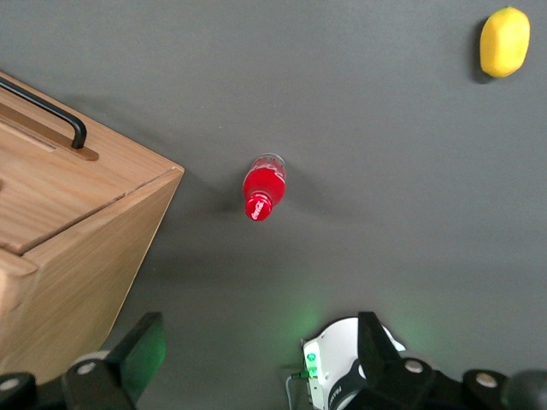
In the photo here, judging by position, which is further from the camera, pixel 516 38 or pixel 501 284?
pixel 501 284

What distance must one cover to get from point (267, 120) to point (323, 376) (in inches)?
16.36

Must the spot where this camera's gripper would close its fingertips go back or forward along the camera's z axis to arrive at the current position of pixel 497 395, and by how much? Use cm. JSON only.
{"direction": "back", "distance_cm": 7.2}

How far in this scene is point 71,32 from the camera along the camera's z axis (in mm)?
454

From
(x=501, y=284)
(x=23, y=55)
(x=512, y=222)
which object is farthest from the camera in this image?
(x=501, y=284)

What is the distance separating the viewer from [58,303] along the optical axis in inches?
10.54

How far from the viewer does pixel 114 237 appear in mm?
323

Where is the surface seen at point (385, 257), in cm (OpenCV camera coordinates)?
(18.3, 8.9, 55.7)

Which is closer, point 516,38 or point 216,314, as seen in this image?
point 516,38

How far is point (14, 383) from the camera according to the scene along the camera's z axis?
0.317ft

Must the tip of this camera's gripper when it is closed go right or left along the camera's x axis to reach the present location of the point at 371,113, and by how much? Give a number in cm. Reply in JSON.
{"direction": "right", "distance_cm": 14.7}

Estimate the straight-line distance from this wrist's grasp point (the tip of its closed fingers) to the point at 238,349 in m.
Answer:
0.52

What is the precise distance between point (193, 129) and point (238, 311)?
32.8 cm

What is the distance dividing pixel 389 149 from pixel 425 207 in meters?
0.12

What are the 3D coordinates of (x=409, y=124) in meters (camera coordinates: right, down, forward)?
(0.196, -0.120, 0.485)

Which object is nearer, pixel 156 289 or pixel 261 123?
pixel 261 123

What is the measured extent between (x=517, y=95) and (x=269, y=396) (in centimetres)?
68.4

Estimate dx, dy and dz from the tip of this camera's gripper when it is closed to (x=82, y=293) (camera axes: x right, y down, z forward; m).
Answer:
(-0.179, 0.032, 0.161)

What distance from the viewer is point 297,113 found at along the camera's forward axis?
1.585ft

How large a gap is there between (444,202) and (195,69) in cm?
43.1

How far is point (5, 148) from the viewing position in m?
0.30

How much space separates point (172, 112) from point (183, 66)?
0.221 feet

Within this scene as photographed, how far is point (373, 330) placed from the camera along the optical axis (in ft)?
0.39

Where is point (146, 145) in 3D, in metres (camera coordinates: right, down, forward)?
(-0.201, -0.092, 0.503)

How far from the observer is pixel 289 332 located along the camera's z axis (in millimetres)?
610

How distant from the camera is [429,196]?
20.52 inches

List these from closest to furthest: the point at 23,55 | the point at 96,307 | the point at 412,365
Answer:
the point at 412,365, the point at 96,307, the point at 23,55
